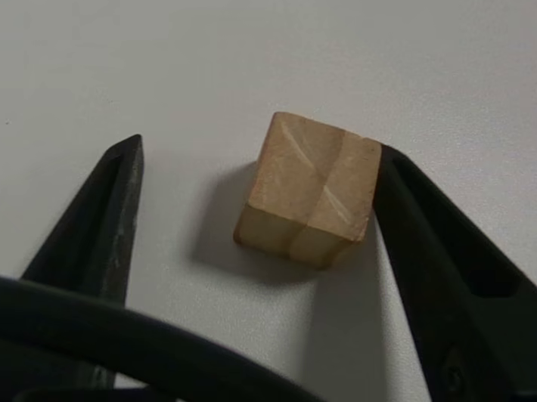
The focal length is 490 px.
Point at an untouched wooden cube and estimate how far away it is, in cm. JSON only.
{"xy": [305, 214], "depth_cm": 10.1}
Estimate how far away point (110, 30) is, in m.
0.152
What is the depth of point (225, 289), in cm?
12.1
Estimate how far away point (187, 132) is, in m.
0.139
